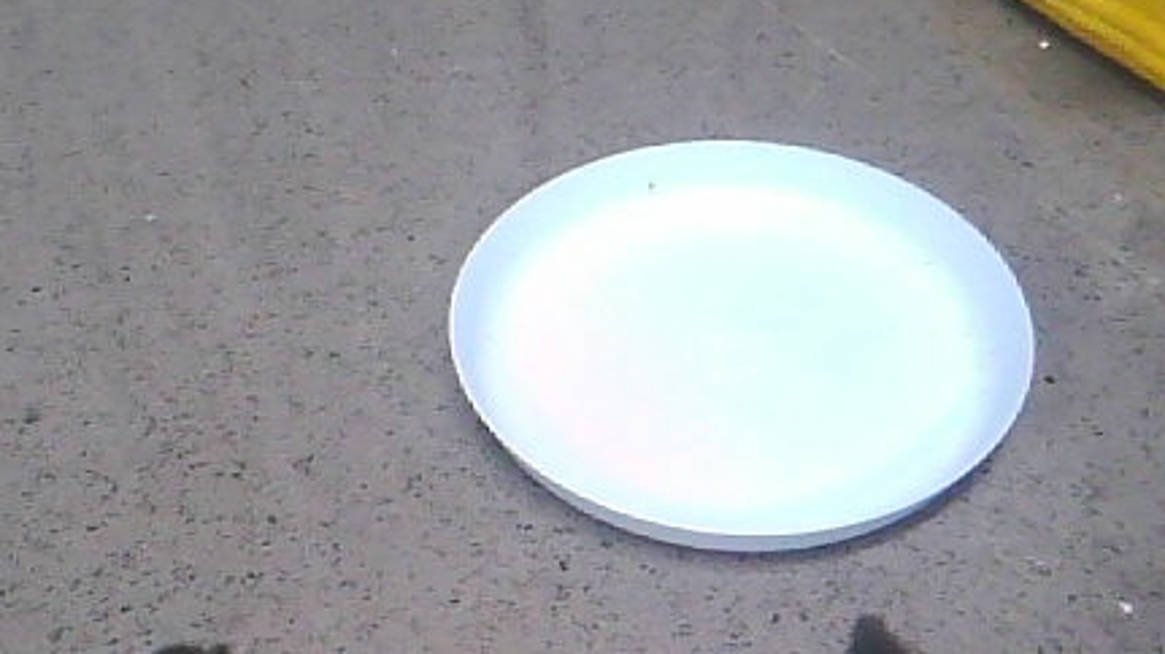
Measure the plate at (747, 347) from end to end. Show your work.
True size ≈ 18.0 cm
Edge pixels: (452, 345), (1031, 345)
Apparent size = 1031 − 452 = 579 px
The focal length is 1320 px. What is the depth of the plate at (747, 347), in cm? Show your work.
Depth = focal length × true size ÷ apparent size = 1320 × 18.0 ÷ 579 = 41.0 cm
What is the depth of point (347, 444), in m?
0.42
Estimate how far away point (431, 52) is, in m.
0.57
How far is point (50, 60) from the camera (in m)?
0.57
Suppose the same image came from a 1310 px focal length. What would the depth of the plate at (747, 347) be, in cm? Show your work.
Depth = focal length × true size ÷ apparent size = 1310 × 18.0 ÷ 579 = 40.7 cm
